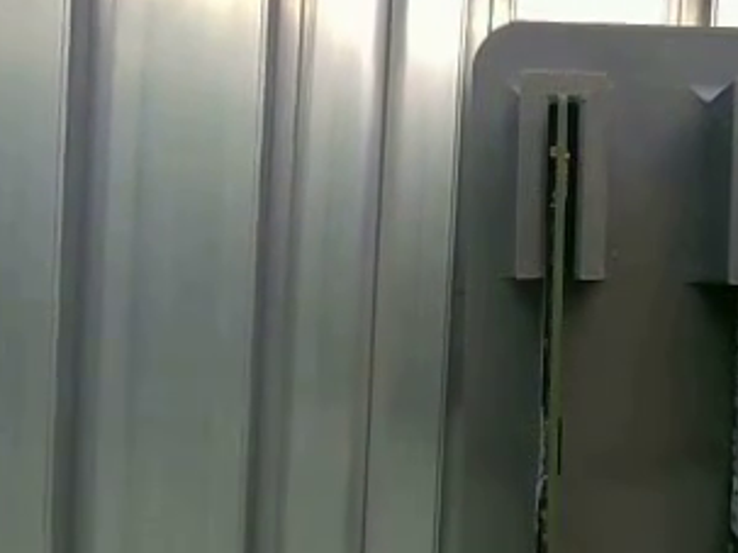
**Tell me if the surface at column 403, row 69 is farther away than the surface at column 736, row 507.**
yes

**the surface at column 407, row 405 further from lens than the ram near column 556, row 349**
yes

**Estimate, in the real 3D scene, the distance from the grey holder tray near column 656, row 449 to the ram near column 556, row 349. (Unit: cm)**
about 3.7 centimeters

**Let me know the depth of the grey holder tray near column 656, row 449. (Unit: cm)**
about 18.0 centimeters

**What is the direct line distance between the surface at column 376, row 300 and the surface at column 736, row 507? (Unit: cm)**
about 8.0 centimeters

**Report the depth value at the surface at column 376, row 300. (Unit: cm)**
about 19.5 centimeters

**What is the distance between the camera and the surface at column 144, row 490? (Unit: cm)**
about 20.1 centimeters

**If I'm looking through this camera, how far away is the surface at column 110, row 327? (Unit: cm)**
about 20.3 centimeters

